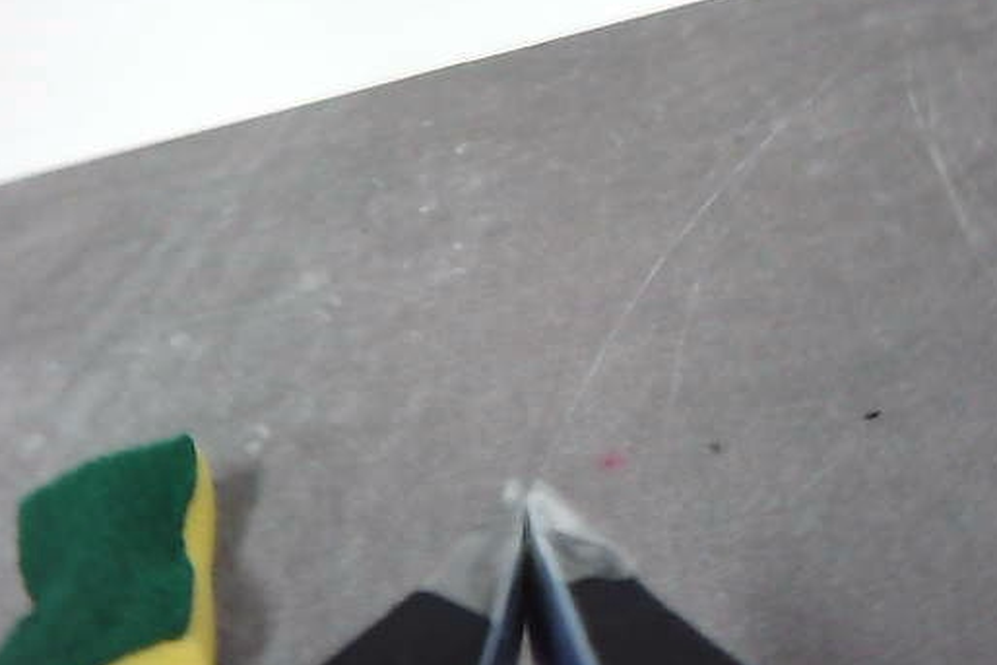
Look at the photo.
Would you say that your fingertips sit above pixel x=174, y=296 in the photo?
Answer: No.
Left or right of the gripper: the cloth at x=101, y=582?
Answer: Left.
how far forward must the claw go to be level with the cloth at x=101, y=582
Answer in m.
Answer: 0.118 metres.
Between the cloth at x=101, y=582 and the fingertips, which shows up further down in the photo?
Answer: The cloth at x=101, y=582.
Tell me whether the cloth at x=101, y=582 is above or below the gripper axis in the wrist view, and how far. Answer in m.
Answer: Down by 0.100 metres.
